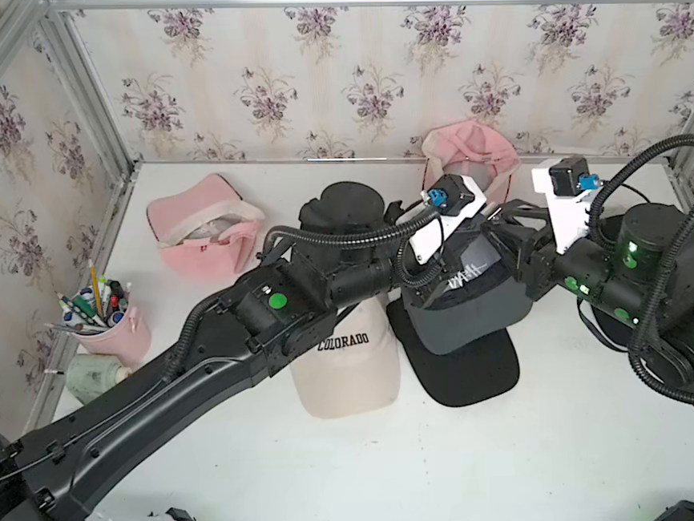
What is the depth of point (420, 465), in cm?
85.3
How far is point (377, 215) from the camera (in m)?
0.500
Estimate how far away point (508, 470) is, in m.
0.853
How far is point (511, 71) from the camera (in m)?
1.146
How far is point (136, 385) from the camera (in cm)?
44.3
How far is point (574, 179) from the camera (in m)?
0.558
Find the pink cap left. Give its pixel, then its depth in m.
(208, 229), 1.105 m
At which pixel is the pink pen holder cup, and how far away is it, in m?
(100, 315), 0.906 m
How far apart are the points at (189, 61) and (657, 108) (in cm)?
93.0
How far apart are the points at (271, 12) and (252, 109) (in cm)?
22.0
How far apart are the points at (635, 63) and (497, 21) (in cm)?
29.5
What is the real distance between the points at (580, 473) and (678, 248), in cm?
51.5
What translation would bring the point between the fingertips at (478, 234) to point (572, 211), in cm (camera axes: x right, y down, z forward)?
8.0, -2.5, -8.3
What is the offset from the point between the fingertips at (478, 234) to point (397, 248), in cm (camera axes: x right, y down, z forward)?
-9.3, 1.1, -8.3
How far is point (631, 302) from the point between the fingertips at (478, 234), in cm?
17.8
